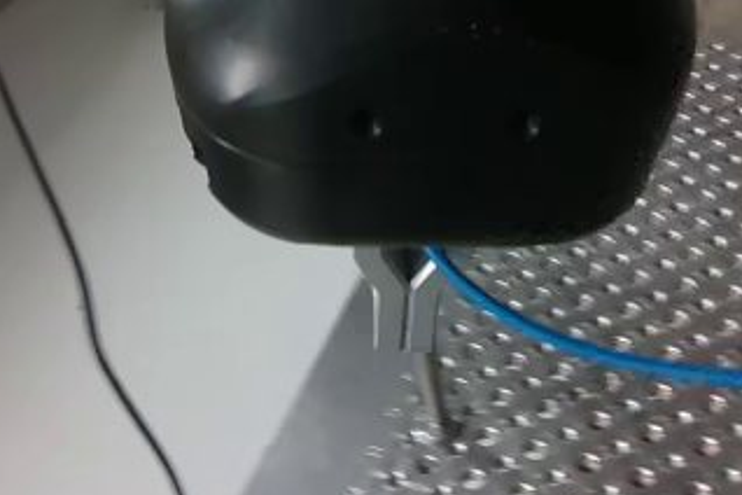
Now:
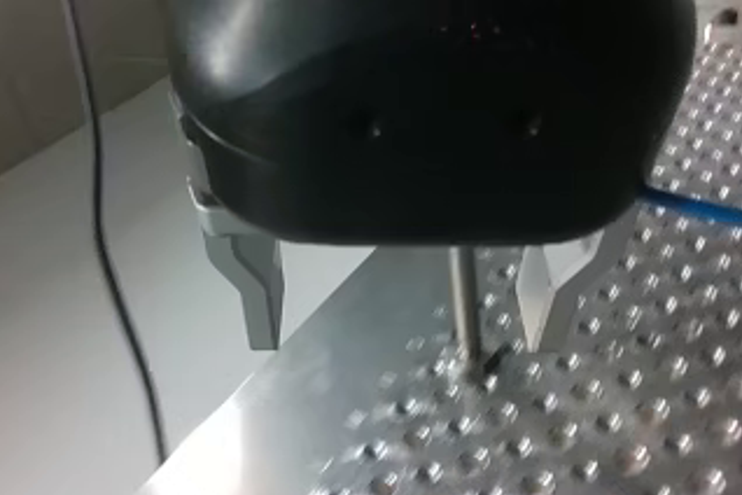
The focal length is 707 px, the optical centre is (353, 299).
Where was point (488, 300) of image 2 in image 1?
[447, 359]
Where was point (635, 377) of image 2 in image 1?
[571, 431]
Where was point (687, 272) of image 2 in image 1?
[604, 317]
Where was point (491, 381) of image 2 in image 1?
[459, 444]
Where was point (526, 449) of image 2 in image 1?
out of view
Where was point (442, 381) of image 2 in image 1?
[420, 447]
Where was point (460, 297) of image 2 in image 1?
[431, 391]
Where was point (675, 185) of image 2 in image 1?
hidden
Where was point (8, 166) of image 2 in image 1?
out of view
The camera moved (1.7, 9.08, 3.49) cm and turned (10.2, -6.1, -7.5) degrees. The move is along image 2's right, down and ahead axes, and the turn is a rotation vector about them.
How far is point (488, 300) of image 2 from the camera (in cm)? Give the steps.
Same point in image 1: (447, 359)
Lens distortion: small
Corrected for the turn = (447, 359) rotated by (-10.2, 6.1, 7.5) degrees = (512, 509)
Shift in y = 509 - 300 = 209 px
Pixels from centre = 509 - 299 = 210 px
Depth = (focal length * move down - pixels from centre * move ahead) / shift = (707 * 9.08 - 210 * 3.49) / 209 = (6419.56 - 732.9) / 209 = 5686.66 / 209 = 27.2 cm
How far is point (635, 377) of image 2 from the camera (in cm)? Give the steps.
Same point in image 1: (571, 431)
Lens distortion: small
Corrected for the turn = (571, 431) rotated by (-10.2, 6.1, 7.5) degrees = (642, 611)
Shift in y = 611 - 377 = 234 px
Pixels from centre = 611 - 299 = 312 px
Depth = (focal length * move down - pixels from centre * move ahead) / shift = (707 * 9.08 - 312 * 3.49) / 234 = (6419.56 - 1088.88) / 234 = 5330.68 / 234 = 22.8 cm
